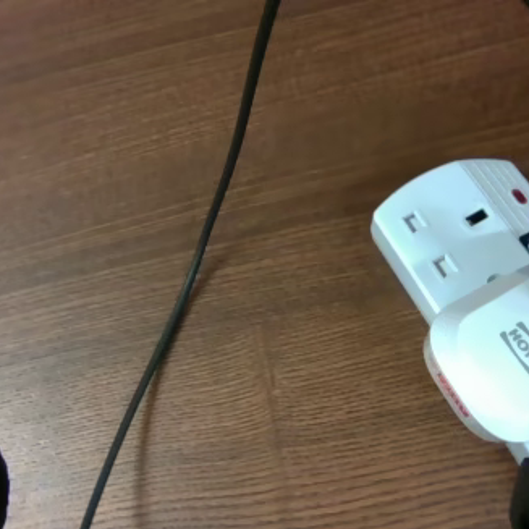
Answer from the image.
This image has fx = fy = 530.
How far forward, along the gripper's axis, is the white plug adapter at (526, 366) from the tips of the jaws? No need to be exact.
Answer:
around 7 cm
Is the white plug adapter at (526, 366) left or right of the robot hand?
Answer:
right
